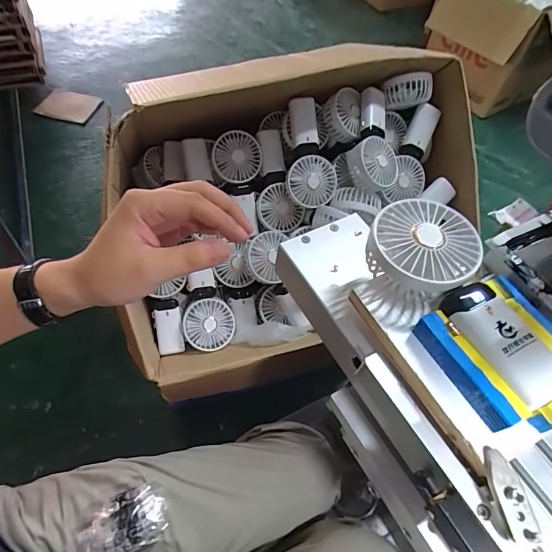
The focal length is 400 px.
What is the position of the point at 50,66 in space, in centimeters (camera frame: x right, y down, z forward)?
(-102.9, -95.3, 179.5)

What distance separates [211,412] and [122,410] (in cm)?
25.3

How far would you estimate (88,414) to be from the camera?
1.082m

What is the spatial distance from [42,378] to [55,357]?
0.067 metres

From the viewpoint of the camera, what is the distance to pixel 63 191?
1.517 meters

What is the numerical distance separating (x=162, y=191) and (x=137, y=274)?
0.069 meters

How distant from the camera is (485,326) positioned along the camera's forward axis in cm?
29.9

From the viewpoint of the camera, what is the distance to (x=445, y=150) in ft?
2.454

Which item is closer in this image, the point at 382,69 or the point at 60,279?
the point at 60,279

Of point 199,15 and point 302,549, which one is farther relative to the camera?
point 199,15

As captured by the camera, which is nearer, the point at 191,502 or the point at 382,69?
the point at 191,502

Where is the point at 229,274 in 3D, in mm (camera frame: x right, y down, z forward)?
(-85, -2, 711)

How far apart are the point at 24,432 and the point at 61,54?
1699 mm

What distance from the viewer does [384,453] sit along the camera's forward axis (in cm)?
37.3

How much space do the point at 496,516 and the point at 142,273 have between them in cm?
31.0

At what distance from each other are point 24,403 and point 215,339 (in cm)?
73.5

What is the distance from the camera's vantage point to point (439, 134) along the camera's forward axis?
0.756 meters

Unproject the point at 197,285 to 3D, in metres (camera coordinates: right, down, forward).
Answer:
(-0.137, 0.017, 0.679)

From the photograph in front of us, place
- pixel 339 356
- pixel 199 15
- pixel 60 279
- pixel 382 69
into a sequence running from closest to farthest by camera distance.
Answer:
1. pixel 60 279
2. pixel 339 356
3. pixel 382 69
4. pixel 199 15

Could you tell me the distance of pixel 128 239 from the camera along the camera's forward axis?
0.302 meters

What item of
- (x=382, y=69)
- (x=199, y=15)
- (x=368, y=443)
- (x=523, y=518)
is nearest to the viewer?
(x=523, y=518)

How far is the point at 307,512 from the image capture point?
463 mm

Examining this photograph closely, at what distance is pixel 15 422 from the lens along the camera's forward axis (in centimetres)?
103.8
